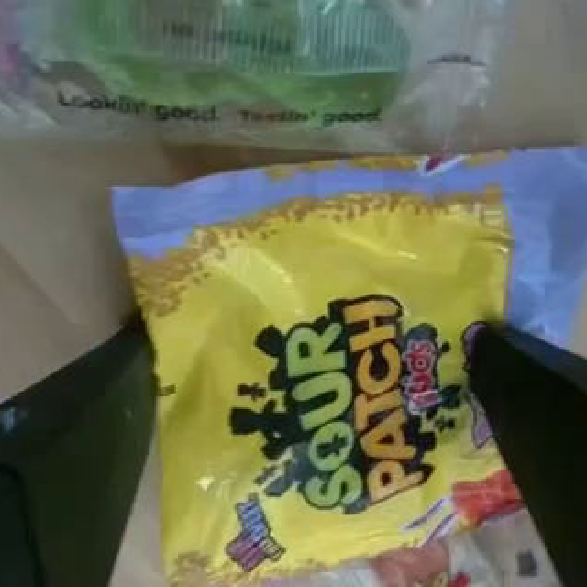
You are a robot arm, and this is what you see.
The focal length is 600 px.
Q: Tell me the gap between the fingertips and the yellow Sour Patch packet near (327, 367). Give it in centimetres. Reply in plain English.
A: The Euclidean distance from the gripper fingertips to the yellow Sour Patch packet near (327, 367) is 1.8cm.
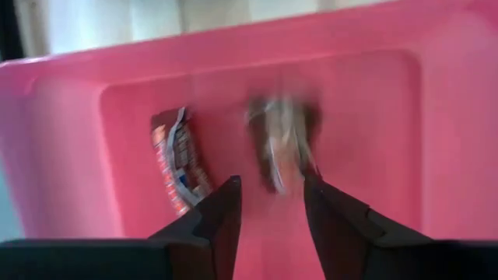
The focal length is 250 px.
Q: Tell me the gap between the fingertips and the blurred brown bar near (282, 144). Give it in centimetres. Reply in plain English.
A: The Euclidean distance from the gripper fingertips to the blurred brown bar near (282, 144) is 6.8cm.
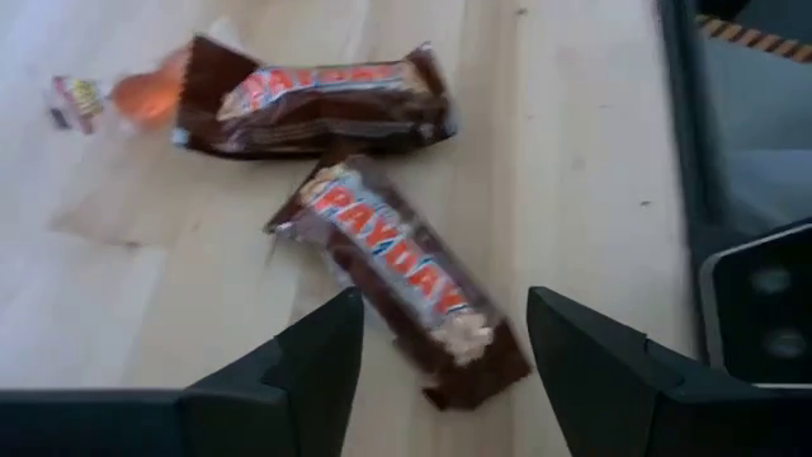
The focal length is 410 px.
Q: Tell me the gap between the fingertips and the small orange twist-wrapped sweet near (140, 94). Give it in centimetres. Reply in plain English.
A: The Euclidean distance from the gripper fingertips to the small orange twist-wrapped sweet near (140, 94) is 13.6cm.
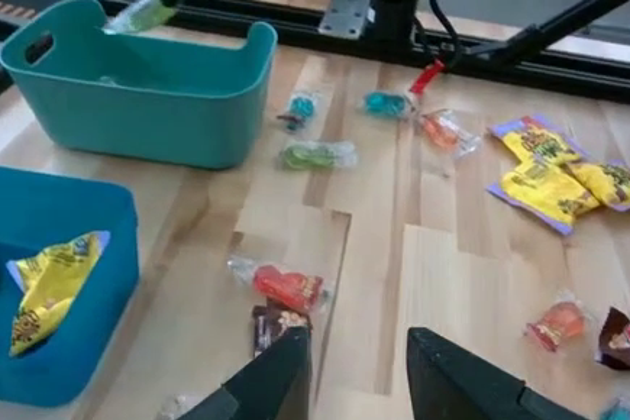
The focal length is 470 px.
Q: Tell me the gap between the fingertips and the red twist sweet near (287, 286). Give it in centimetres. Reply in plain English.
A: The Euclidean distance from the gripper fingertips to the red twist sweet near (287, 286) is 21.1cm.
